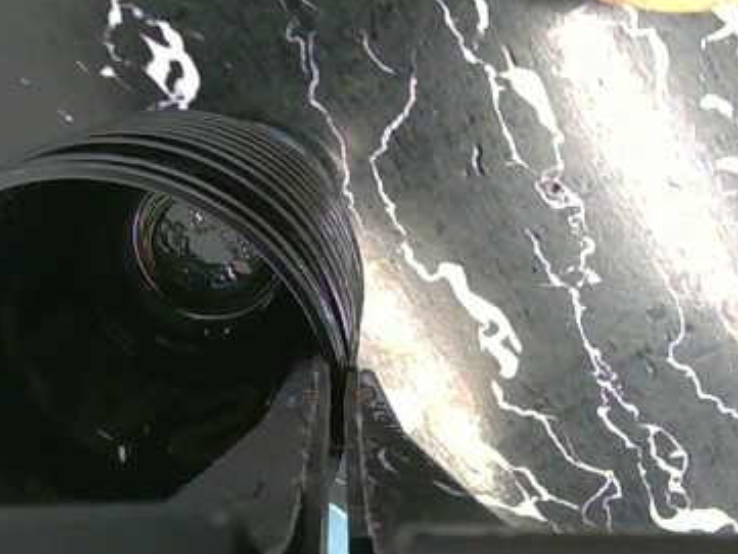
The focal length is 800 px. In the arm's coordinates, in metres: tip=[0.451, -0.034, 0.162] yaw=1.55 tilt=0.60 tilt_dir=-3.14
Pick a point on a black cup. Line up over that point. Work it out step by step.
Black cup: pixel (99, 315)
Spot straight below the gripper: (356, 227)
Error right in the picture ≈ -0.071 m
Error up in the picture ≈ -0.010 m
Picture right, in the arm's axes = (cos(yaw), sin(yaw)) = (cos(1.55), sin(1.55)) = (0.021, 1.000)
Picture up, in the arm's axes = (-sin(yaw), cos(yaw)) = (-1.000, 0.021)
Move = error right · picture right + error up · picture up = -0.071 · (0.021, 1.000) + (-0.010) · (-1.000, 0.021) = (0.009, -0.071) m
Goal = tip + move = (0.451, -0.034) + (0.009, -0.071) = (0.460, -0.105) m
Length of the move = √(0.009² + (-0.071)²) = 0.072 m
Lined up to begin with (within 0.02 m)? 0.072 ≥ 0.02, so no
